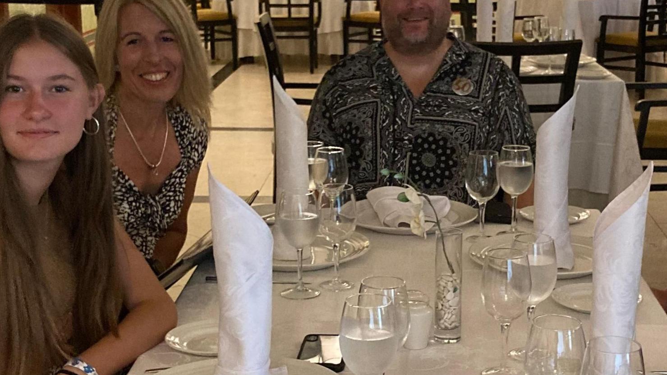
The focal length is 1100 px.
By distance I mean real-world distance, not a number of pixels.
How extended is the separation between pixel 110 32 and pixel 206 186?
2.87m

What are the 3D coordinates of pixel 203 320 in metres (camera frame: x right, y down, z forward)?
(-0.22, 0.23, 1.88)

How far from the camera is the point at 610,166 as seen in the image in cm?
463

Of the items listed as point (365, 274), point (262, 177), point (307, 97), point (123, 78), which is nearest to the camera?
point (365, 274)

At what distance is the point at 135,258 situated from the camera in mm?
2048

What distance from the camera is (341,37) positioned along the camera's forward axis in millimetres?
9766

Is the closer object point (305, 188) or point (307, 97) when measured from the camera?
point (305, 188)

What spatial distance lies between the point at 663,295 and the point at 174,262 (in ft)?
3.83

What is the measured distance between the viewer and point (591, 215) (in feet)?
8.31

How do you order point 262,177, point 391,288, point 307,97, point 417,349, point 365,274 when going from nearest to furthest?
point 391,288
point 417,349
point 365,274
point 262,177
point 307,97

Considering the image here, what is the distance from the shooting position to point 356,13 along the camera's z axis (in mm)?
9480

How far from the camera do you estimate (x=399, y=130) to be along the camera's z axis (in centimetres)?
329

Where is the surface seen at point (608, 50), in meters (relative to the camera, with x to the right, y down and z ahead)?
(2.16, -1.08, 8.54)

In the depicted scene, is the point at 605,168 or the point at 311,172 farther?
the point at 605,168

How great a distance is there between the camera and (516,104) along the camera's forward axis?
329 centimetres

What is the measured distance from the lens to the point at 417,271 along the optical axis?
6.96ft

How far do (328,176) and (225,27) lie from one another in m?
8.66

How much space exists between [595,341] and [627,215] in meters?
0.27

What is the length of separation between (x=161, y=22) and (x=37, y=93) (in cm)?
105

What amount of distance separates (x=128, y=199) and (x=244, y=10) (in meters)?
6.88

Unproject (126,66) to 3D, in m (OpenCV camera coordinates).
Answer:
(-0.53, -0.31, 2.86)

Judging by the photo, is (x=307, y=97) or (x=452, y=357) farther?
(x=307, y=97)

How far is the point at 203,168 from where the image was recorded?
20.5ft
